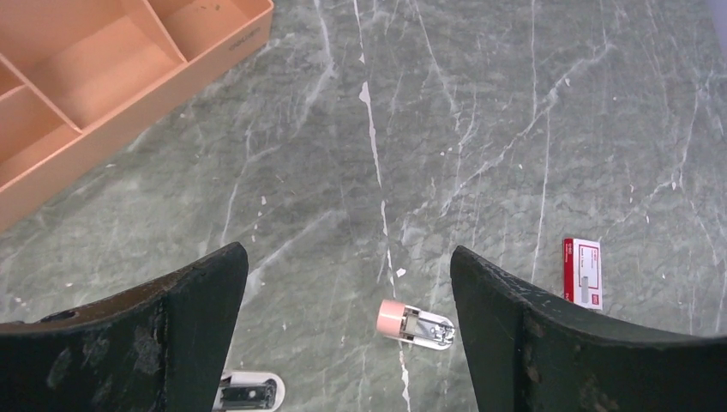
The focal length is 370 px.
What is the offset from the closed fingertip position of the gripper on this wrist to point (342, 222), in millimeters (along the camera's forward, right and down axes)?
(160, -11, -6)

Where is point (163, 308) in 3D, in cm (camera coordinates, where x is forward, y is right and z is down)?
(8.7, -4.7, 2.4)

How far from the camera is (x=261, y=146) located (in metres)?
0.300

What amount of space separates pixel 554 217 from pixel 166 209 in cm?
36.3

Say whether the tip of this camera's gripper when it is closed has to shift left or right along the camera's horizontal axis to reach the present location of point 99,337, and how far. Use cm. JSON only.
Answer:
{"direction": "left", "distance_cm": 4.1}

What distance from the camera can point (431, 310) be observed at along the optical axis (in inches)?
12.61

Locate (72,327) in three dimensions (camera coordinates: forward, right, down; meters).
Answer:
(0.066, -0.052, 0.021)

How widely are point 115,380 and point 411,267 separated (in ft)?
0.879

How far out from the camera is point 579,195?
0.405 metres

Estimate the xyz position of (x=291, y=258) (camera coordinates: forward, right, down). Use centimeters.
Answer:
(28.9, -5.6, 3.9)

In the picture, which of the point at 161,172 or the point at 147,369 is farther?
the point at 161,172

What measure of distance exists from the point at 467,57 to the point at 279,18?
0.645 feet

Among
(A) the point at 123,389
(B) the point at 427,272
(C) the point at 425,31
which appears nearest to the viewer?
(A) the point at 123,389

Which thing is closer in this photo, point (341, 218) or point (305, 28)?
point (341, 218)

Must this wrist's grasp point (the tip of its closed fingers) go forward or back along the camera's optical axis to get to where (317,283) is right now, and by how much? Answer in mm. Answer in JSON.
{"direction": "forward", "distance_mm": 143}

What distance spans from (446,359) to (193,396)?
25.5cm

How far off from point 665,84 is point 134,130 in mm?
635

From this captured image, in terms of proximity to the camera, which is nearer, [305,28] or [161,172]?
[161,172]

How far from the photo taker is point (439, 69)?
14.76 inches

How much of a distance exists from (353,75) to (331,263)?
17.4 cm

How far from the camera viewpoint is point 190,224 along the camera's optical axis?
0.270m

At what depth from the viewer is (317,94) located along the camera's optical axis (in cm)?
32.5

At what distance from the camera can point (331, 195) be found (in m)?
0.311

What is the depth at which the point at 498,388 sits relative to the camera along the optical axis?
9.6 cm

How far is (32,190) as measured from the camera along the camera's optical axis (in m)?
0.224

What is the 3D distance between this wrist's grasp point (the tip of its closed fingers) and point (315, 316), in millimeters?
156

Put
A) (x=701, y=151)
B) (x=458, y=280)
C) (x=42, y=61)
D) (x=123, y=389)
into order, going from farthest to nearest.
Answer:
(x=701, y=151) → (x=42, y=61) → (x=458, y=280) → (x=123, y=389)
